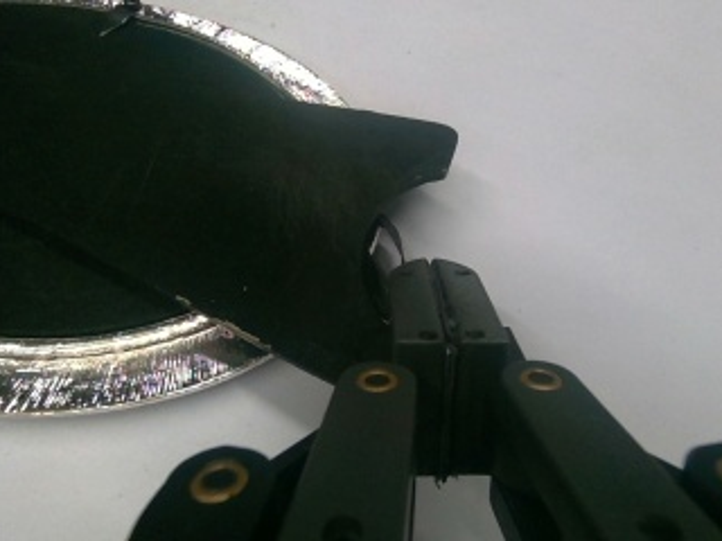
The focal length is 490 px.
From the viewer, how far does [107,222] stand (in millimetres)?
104

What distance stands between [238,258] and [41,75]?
0.08m

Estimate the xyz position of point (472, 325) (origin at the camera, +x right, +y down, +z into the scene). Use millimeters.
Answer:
(18, 9, 77)

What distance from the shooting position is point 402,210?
4.80 inches

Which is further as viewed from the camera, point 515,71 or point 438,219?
point 515,71

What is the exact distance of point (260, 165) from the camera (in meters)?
0.11

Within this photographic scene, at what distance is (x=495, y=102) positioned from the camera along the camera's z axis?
0.499ft

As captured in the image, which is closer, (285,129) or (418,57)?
(285,129)

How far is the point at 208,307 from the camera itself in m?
0.10

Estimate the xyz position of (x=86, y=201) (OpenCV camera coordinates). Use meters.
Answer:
(-0.059, -0.015, 0.107)

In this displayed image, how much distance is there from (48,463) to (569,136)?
0.16 meters

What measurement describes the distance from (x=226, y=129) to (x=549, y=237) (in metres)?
0.09

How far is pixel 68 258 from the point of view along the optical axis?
10.1 centimetres

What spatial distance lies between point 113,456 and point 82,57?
0.10 m

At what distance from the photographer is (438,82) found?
6.11 inches

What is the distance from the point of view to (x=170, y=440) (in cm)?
10.3

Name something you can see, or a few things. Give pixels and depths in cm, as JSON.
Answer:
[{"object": "black cloth", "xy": [165, 215], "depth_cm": 10.5}]

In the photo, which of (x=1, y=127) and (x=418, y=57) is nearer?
(x=1, y=127)
